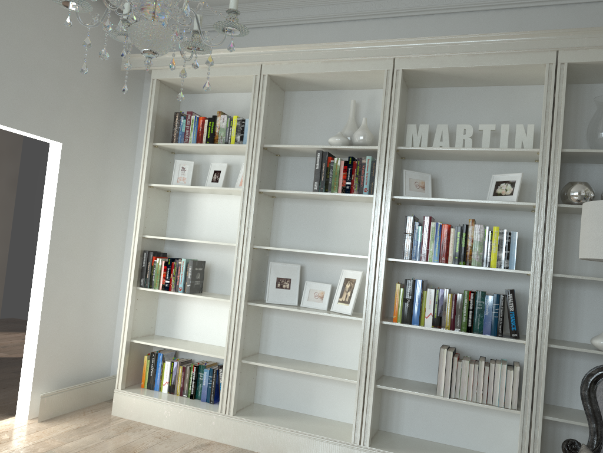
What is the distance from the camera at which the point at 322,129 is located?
13.1 feet

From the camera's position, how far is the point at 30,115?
3.57 m

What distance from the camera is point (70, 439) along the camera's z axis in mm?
3445

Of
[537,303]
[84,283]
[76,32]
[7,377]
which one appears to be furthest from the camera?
[7,377]

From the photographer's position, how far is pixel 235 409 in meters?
3.68

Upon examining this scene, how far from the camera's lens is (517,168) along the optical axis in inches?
137

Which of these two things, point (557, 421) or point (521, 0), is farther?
point (521, 0)

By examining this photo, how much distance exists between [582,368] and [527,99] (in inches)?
69.2

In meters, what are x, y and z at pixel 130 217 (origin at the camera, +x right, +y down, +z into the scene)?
(-1.49, -0.07, 4.56)

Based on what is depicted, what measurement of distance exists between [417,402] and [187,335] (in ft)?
6.19

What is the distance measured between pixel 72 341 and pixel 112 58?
2.28 meters

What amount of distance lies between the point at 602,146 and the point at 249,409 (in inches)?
115

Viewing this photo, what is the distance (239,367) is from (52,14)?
2816 mm

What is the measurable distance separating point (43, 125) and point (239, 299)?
1844 millimetres

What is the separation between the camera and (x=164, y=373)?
13.3 ft

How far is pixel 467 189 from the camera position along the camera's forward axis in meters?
3.57

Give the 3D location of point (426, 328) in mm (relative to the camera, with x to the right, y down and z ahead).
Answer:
(780, 636, 3271)

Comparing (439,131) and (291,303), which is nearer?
(439,131)

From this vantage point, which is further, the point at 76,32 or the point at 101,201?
the point at 101,201

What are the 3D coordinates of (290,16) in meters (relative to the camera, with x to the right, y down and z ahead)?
(-0.09, -1.66, 4.13)

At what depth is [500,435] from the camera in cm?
337

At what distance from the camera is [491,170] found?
139 inches

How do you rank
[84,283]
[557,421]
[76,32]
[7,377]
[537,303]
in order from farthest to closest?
[7,377]
[84,283]
[76,32]
[557,421]
[537,303]
